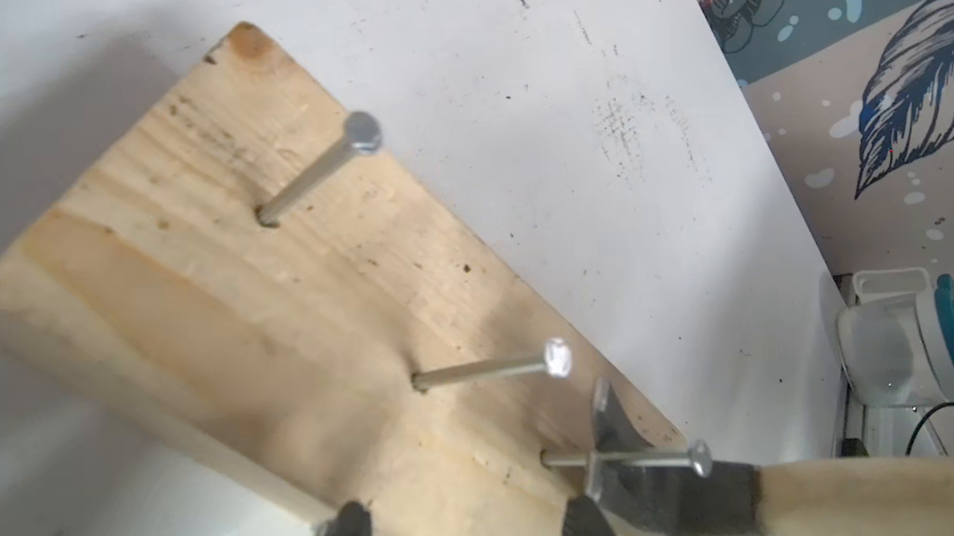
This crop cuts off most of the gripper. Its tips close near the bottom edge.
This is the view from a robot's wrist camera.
As viewed from the wrist camera, by how much is the wooden block at x=253, y=337 above or below the gripper's line?
Answer: up 1.7 centimeters
Is the thin nail at x=691, y=457 on the left or right of the gripper as seen in the photo?
1: left 2: right
Answer: 2
How far should the end effector advance along its axis to be level with the thin nail at x=691, y=457?
1: 3.6 centimeters 2: 1.0 centimeters 3: 0.6 centimeters 4: 1.9 centimeters
Answer: 1
how much left or right till im lined up with the wooden block at x=253, y=337
1: left 4.4 centimeters 2: right 4.4 centimeters
Answer: 1
Looking at this photo, what's the depth of the wooden block at x=253, y=337?
1: 3.5 centimeters 2: 6.2 centimeters 3: 11.1 centimeters
Answer: 3
